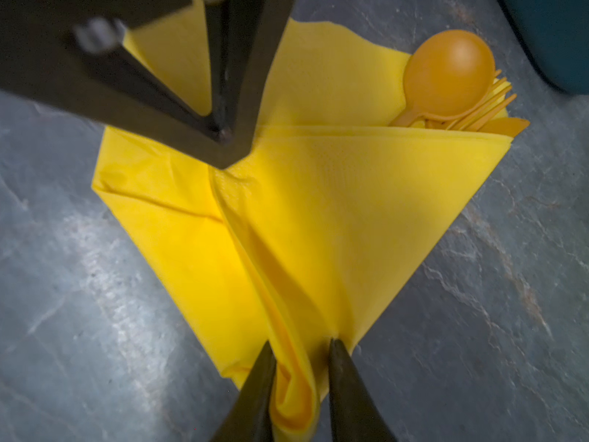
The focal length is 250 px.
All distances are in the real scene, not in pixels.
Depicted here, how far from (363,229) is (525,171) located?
4.81 inches

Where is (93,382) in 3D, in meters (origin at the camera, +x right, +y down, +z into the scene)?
(-0.071, 0.053, 0.092)

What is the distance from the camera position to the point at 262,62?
0.067 meters

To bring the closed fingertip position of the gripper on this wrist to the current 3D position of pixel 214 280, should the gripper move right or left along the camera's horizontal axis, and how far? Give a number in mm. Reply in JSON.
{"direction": "left", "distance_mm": 34}

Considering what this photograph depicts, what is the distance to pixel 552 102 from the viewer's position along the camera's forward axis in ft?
0.510

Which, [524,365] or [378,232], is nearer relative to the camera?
[378,232]

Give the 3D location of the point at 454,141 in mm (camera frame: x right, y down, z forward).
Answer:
(79, -37, 118)

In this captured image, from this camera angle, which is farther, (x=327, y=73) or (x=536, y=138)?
(x=536, y=138)

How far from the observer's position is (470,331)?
0.419ft

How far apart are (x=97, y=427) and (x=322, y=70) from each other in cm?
15.9

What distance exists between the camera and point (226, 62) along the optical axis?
2.80 inches

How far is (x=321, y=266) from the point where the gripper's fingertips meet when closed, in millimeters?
32

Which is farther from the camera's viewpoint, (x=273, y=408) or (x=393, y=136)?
(x=393, y=136)

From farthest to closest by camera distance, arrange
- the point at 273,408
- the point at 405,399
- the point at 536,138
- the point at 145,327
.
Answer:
the point at 536,138 → the point at 405,399 → the point at 145,327 → the point at 273,408

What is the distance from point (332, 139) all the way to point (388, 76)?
5.1cm

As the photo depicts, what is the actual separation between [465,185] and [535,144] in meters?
0.080

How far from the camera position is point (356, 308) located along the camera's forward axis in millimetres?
103

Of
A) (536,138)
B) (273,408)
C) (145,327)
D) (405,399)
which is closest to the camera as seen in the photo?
(273,408)

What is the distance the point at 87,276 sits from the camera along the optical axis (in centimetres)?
9.4

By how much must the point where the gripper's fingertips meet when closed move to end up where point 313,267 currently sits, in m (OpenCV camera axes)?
(0.005, -0.030, 0.005)

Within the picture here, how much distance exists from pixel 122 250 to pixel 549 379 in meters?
0.225

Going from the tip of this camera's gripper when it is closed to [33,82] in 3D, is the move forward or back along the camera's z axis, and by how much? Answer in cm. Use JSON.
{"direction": "back", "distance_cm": 5.5}

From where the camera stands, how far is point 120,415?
0.093 m

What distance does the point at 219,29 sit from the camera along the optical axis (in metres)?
0.067

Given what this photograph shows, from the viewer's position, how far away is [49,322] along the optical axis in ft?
0.296

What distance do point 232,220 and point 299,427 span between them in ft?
0.221

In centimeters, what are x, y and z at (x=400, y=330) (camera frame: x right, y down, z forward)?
(5.1, 4.9, 11.9)
